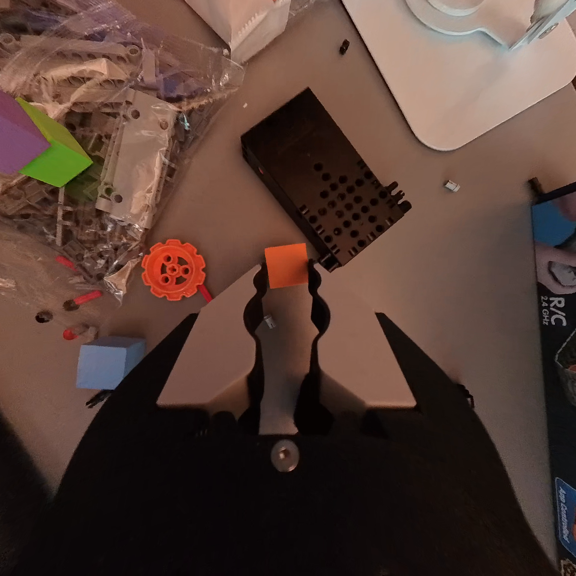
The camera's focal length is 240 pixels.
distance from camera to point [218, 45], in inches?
6.9 in

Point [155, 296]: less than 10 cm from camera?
nope

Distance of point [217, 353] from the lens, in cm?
7.6 cm

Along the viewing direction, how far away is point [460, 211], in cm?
19.4 cm

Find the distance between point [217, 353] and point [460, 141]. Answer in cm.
23.9 cm

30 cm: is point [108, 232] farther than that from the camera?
nope

